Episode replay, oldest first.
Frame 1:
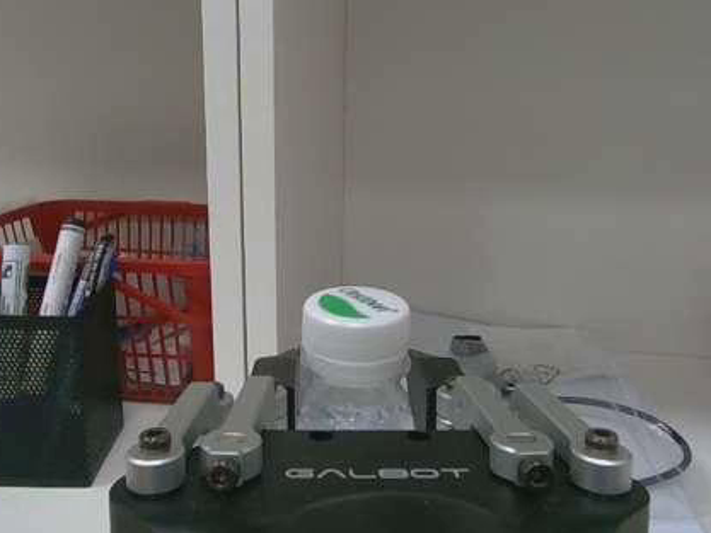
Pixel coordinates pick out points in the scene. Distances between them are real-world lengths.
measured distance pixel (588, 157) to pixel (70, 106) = 46.6 cm.
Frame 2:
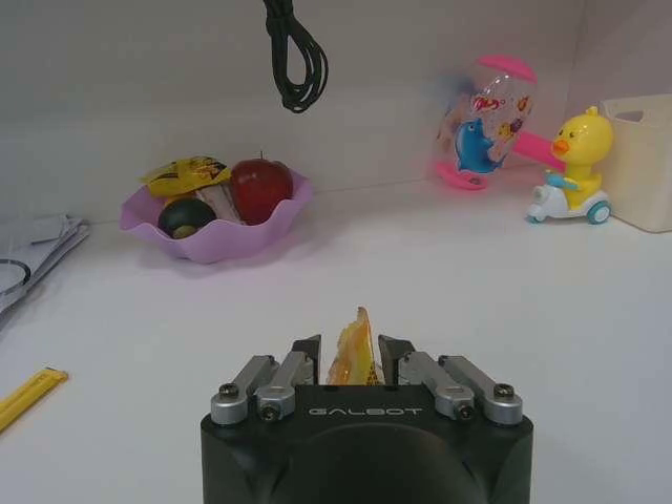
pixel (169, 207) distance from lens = 43.6 cm.
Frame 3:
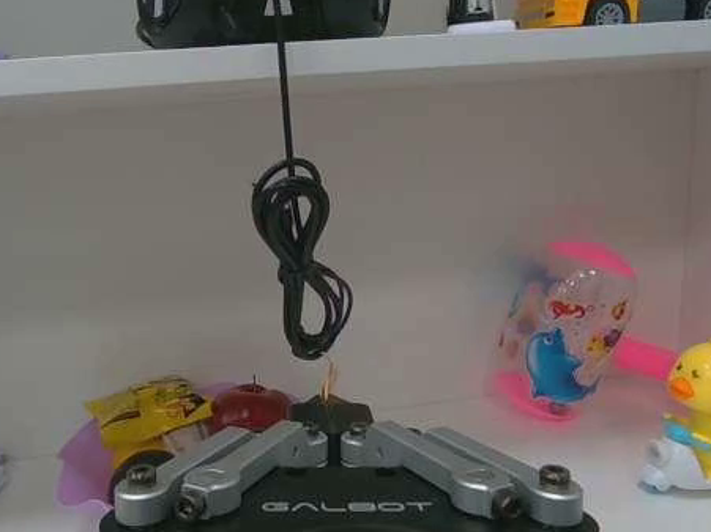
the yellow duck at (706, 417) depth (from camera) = 48.9 cm.
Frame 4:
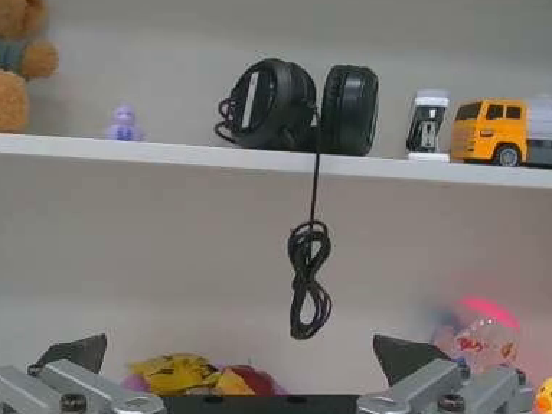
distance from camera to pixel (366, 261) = 82.0 cm.
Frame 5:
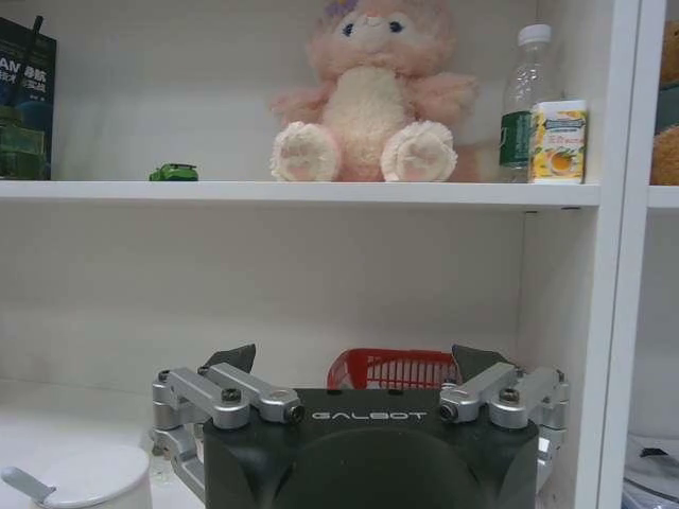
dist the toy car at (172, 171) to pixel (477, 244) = 42.2 cm.
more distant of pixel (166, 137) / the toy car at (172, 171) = Pixel (166, 137).
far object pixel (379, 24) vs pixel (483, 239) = Pixel (483, 239).
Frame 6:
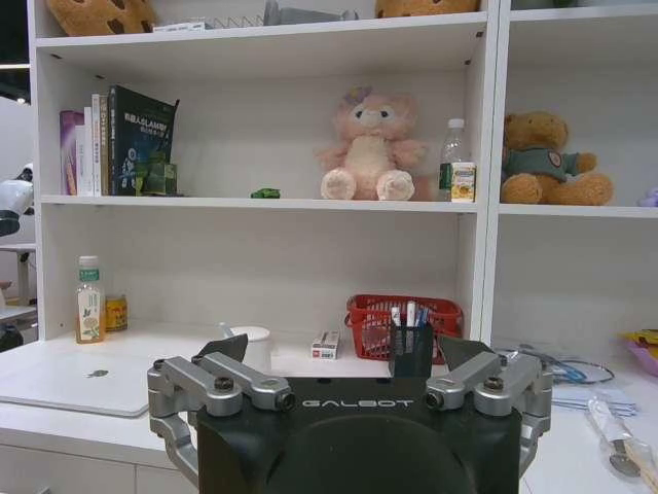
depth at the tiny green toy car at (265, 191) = 85.6 cm.
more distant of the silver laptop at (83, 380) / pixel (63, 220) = Pixel (63, 220).
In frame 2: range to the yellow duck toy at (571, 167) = 44.8 cm.
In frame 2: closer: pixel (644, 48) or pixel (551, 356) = Pixel (551, 356).
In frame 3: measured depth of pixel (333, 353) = 62.9 cm.
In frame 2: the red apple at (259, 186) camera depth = 47.3 cm.
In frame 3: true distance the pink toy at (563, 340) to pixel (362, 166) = 24.7 cm.
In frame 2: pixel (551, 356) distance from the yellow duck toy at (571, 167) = 25.7 cm.
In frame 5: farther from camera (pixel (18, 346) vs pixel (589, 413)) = Pixel (18, 346).
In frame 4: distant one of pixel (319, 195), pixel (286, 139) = Pixel (319, 195).
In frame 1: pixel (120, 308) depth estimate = 45.8 cm.
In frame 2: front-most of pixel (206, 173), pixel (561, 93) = Pixel (206, 173).
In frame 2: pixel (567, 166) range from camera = 45.2 cm.
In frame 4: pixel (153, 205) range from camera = 75.5 cm.
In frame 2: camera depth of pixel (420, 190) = 59.6 cm.
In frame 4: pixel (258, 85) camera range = 58.3 cm.
